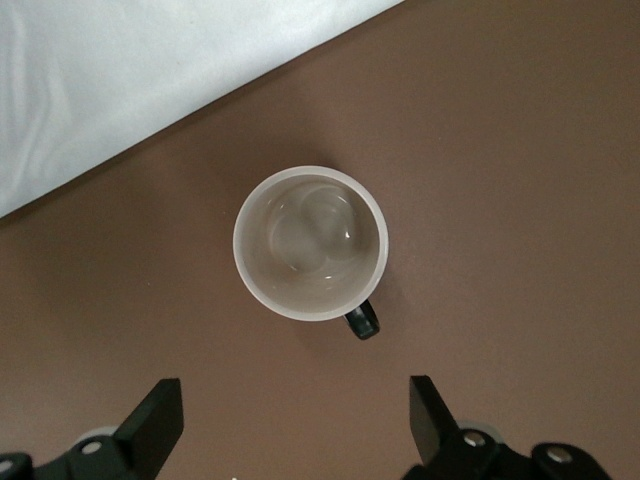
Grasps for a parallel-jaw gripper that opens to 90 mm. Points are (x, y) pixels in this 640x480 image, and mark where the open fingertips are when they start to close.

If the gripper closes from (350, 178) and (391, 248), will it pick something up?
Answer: No

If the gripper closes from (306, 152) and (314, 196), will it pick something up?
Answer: Yes

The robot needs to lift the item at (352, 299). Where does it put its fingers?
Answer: [[233, 208], [279, 217]]

